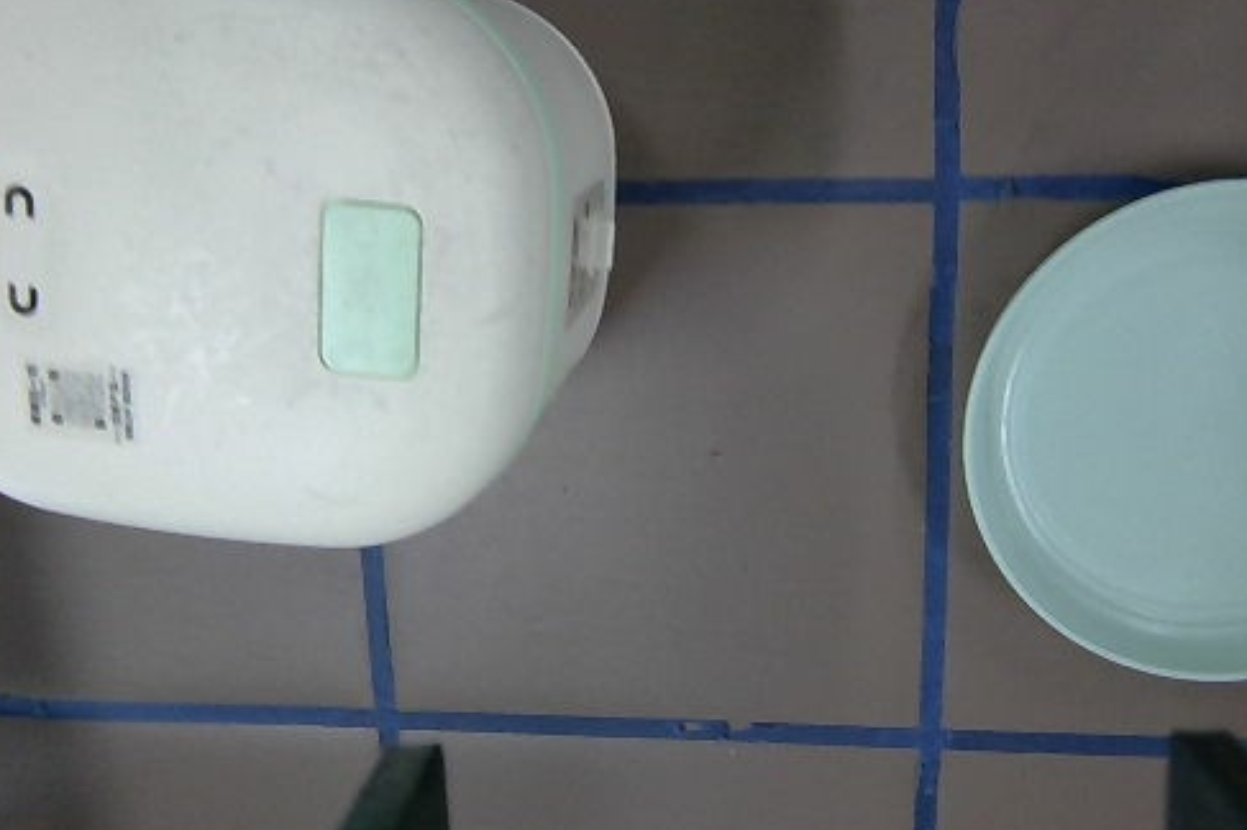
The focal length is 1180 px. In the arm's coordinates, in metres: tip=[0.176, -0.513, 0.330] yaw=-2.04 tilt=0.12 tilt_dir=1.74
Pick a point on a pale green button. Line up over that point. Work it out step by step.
Pale green button: pixel (367, 242)
Spot straight below the gripper: (822, 341)
Gap right in the image ≈ -0.113 m
Gap up in the image ≈ 0.060 m
Image right, in the arm's axes = (cos(yaw), sin(yaw)) = (cos(-2.04), sin(-2.04)) = (-0.452, -0.892)
Image up, in the arm's axes = (-sin(yaw), cos(yaw)) = (0.892, -0.452)
Move = gap right × image right + gap up × image up = -0.113 × (-0.452, -0.892) + 0.060 × (0.892, -0.452) = (0.105, 0.074) m
Target = tip + move = (0.176, -0.513) + (0.105, 0.074) = (0.281, -0.439) m
Distance to move = √(0.105² + 0.074²) = 0.128 m
Already lined up (within 0.02 m)? 0.128 ≥ 0.02, so no
